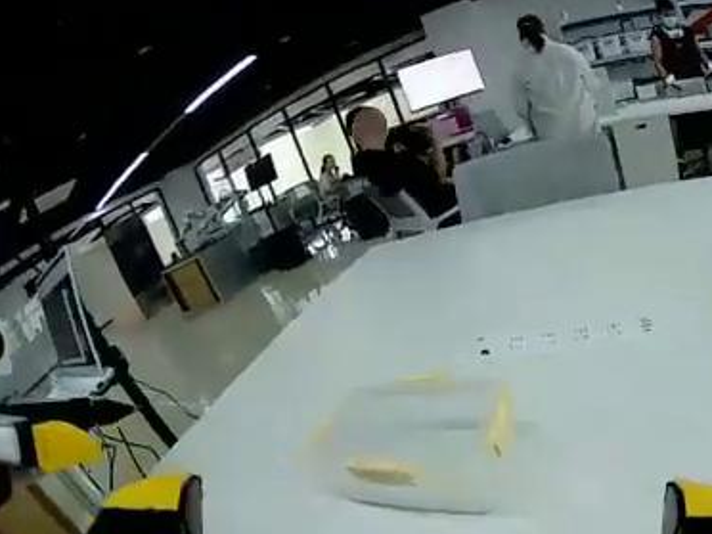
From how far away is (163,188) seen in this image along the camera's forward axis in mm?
6080

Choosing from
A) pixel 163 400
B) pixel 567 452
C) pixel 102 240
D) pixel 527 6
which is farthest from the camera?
pixel 102 240

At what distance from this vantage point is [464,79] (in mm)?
2737

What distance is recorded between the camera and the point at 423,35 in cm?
485.2

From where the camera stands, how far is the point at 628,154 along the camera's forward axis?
2.089m

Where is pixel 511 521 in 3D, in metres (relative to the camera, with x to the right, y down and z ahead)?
(0.117, 0.204, 0.257)

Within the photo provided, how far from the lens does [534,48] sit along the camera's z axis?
185.5 centimetres

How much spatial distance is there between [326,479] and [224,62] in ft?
15.712

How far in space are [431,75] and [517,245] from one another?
240.6 cm

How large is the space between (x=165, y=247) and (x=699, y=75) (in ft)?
24.678

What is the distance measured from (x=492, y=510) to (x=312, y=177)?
18.366 feet

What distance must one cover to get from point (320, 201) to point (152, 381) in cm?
310.6

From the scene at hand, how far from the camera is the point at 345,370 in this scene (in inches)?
23.95

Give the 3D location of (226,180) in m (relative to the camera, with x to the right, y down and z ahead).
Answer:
(-1.989, -1.302, 5.834)

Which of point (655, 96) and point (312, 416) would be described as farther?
point (655, 96)

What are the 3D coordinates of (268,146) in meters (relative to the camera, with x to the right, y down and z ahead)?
(-1.348, -1.799, 5.799)

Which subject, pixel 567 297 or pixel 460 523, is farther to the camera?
pixel 567 297

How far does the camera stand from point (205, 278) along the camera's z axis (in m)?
4.942

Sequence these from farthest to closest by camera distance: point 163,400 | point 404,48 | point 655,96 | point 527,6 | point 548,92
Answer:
point 404,48
point 527,6
point 655,96
point 163,400
point 548,92

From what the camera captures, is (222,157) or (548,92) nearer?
(548,92)

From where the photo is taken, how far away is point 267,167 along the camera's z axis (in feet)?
15.848

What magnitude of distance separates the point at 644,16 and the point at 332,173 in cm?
439.7

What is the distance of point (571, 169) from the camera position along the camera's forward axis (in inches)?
35.97
